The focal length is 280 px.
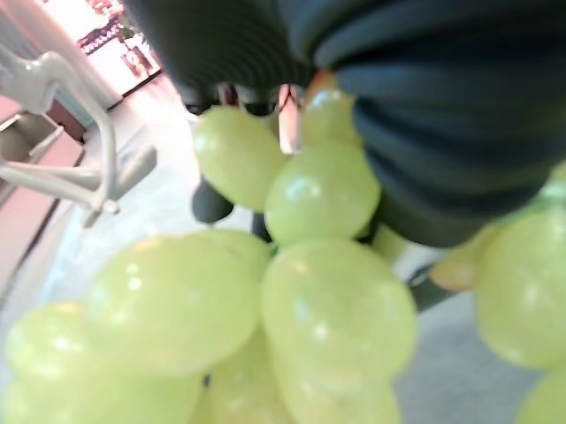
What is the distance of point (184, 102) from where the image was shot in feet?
0.30

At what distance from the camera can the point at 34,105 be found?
28.3cm

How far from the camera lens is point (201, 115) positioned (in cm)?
9.6

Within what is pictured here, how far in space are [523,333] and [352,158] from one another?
5.7 cm

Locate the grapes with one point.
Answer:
[327, 309]

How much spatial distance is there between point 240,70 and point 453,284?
8.6 cm

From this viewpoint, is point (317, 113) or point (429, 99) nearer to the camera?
point (429, 99)

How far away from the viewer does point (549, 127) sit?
42 millimetres

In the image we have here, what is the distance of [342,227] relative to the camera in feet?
0.23

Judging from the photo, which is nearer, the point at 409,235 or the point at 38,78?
the point at 409,235

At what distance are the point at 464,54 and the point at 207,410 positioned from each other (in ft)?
0.32

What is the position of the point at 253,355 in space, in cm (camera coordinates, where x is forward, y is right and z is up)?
(7.9, -1.1, -3.7)

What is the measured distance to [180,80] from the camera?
0.263 ft

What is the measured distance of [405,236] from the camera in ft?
0.23

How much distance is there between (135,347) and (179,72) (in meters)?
0.07

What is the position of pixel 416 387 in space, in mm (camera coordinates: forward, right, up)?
(122, 56, -71)

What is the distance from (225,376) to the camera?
8.1cm

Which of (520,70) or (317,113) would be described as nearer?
(520,70)
